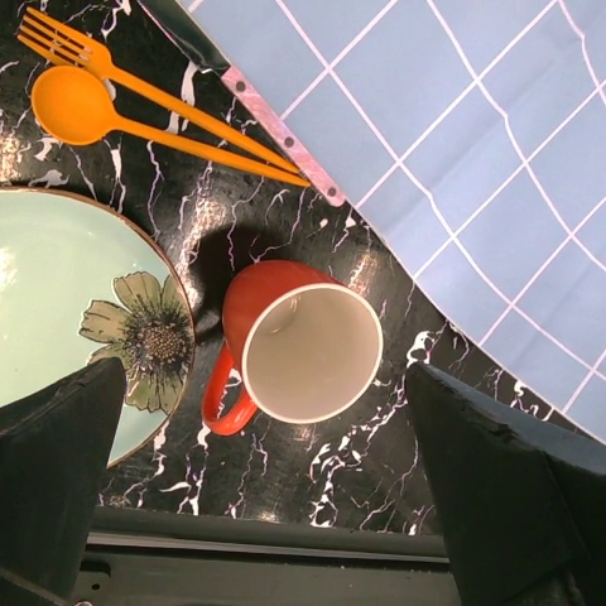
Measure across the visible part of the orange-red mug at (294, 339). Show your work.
Real size ≈ 8.0 cm
Opposite edges: (235, 365), (370, 307)
Size in the image = √((370 - 235)² + (365 - 307)²) = 147 px
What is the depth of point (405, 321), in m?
0.404
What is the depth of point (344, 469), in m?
0.436
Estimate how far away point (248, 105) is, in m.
0.310
